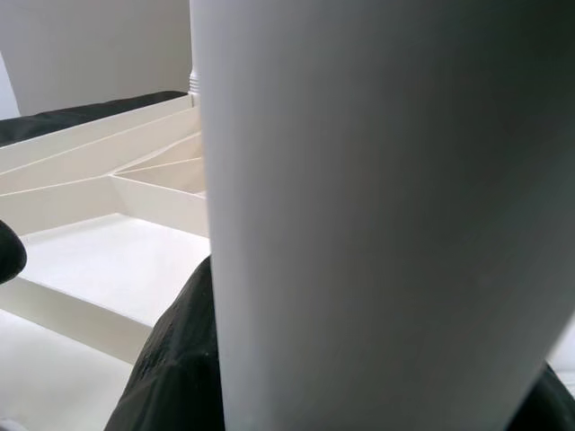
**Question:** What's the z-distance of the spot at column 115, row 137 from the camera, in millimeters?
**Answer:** approx. 381 mm

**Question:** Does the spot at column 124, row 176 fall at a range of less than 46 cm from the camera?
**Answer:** yes

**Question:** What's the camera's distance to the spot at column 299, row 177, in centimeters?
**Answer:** approx. 5.2 cm

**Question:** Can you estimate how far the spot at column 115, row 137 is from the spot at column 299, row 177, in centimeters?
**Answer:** approx. 38.4 cm

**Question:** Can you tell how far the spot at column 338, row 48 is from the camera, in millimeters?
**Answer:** approx. 45 mm

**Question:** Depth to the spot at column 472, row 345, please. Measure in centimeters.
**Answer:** approx. 5.9 cm

